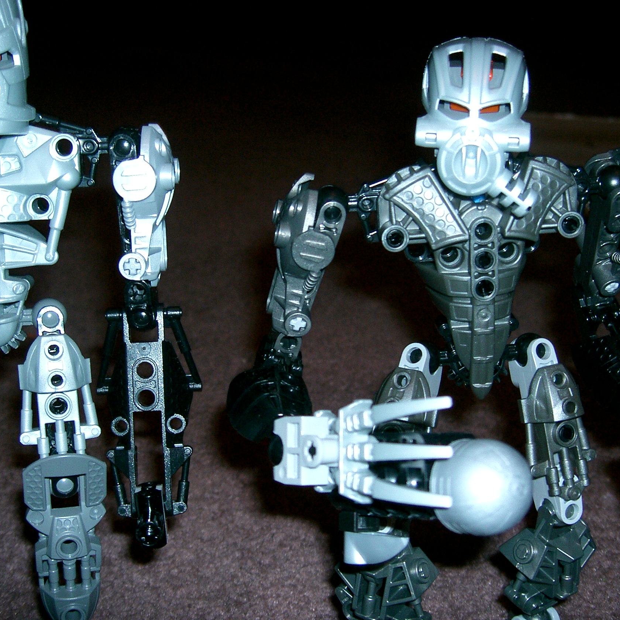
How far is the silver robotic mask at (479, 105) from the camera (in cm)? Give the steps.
Edge pixels: (473, 38), (473, 195)
Actual size ~ 4.3 cm
Apparent size = 195 - 38 = 157 px
Focal length ~ 930 px
Depth = focal length * actual size / apparent size = 930 * 4.3 / 157 = 25.5 cm
